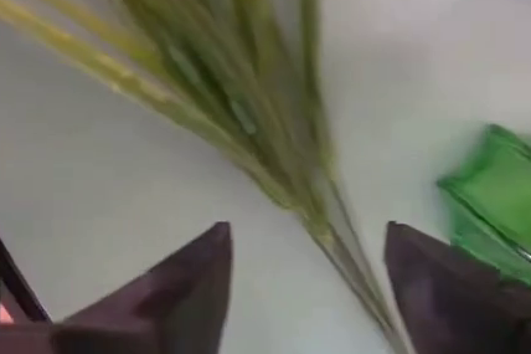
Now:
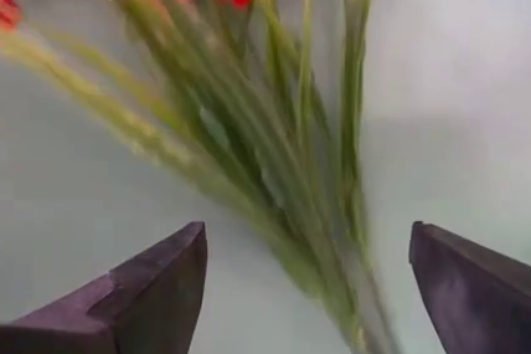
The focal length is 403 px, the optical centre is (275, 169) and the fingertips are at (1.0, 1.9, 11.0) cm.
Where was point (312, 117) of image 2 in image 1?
[274, 49]
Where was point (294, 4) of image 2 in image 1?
out of view
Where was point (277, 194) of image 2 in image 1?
[246, 122]
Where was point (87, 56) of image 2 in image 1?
[60, 4]
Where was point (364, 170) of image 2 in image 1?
[323, 92]
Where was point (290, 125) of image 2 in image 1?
[254, 56]
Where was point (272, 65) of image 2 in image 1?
[233, 3]
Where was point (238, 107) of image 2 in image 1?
[206, 44]
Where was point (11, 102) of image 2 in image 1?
out of view
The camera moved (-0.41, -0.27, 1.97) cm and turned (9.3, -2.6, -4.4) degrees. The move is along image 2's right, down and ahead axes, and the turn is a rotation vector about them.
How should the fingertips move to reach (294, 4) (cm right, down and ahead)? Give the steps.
In image 1: out of view, so can't triangulate
Depth by eye: about 12.5 cm
Right of the camera = (x - centre x) * depth / focal length = (294 - 275) * 12.5 / 403 = 0.6 cm
Down from the camera = (y - centre y) * depth / focal length = (4 - 169) * 12.5 / 403 = -5.1 cm
From the fingertips = (right, down, depth) - fingertips = (0.6, -5.1, 12.5) - (1.0, 1.9, 11.0) = (-0.4, -7.0, 1.5) cm
Between the fingers? no
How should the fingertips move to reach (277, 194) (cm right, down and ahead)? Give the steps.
In image 1: (246, 122)
Lens distortion: small
Corrected for the turn = (246, 122) rotated by (-9.3, 2.6, 4.4) degrees = (266, 186)
Shift in x = 266 - 277 = -11 px
Pixels from centre = 266 - 275 = -9 px
Depth = (focal length * move right - pixels from centre * move ahead) / shift = (403 * (-0.41) - (-9) * 1.97) / (-11) = (-165.23 - (-17.73)) / (-11) = -147.5 / (-11) = 13.4 cm
Right of the camera = (x - centre x) * depth / focal length = (277 - 275) * 13.4 / 403 = 0.1 cm
Down from the camera = (y - centre y) * depth / focal length = (194 - 169) * 13.4 / 403 = 0.8 cm
From the fingertips = (right, down, depth) - fingertips = (0.1, 0.8, 13.4) - (1.0, 1.9, 11.0) = (-0.9, -1.1, 2.4) cm
Between the fingers? no
